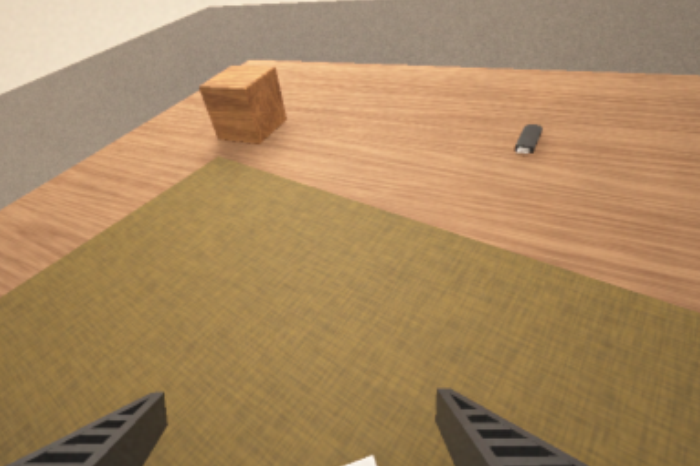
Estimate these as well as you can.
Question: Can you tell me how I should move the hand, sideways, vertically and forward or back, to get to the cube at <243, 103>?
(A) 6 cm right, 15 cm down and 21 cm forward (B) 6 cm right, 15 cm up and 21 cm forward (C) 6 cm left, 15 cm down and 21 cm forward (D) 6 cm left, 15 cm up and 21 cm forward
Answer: (D) 6 cm left, 15 cm up and 21 cm forward

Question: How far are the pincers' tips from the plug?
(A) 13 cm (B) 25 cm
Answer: (B) 25 cm

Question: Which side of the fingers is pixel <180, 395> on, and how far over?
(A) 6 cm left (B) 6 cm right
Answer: (A) 6 cm left

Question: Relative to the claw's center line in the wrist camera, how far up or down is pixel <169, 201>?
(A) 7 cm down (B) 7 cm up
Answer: (B) 7 cm up

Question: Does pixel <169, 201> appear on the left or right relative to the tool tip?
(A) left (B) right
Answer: (A) left

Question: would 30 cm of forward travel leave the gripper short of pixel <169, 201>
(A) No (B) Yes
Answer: (A) No

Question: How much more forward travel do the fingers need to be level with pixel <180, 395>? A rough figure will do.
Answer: 3 cm

